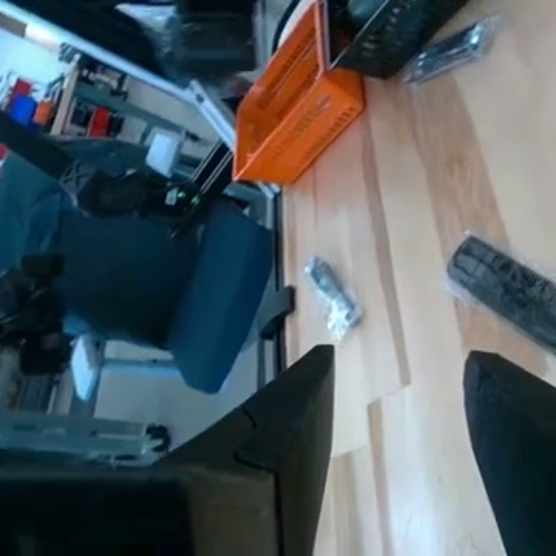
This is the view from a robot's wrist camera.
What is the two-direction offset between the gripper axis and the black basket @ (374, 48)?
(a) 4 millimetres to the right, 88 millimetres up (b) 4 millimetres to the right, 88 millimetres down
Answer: a
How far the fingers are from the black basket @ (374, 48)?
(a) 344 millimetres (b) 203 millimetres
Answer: a
